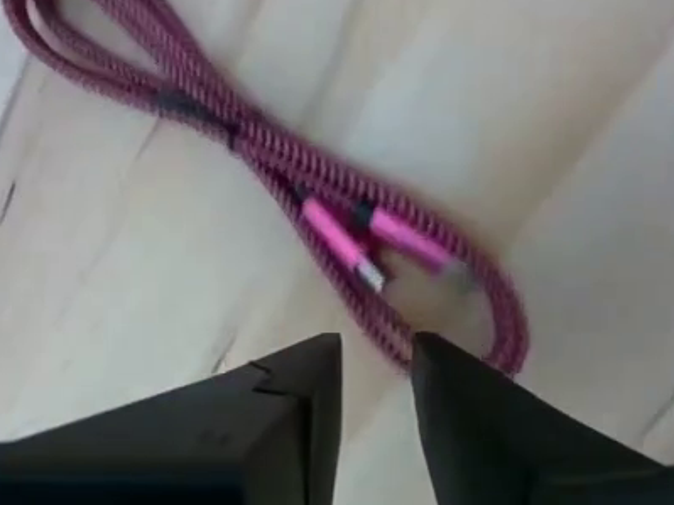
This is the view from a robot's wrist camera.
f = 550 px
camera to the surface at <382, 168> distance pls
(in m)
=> 0.122 metres.
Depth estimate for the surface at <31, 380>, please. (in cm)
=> 16.3 centimetres.
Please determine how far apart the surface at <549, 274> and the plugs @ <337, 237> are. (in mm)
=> 46 millimetres.
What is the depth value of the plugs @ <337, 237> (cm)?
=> 12.3 centimetres.
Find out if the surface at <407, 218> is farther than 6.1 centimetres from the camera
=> Yes.
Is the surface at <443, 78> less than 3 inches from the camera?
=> No.
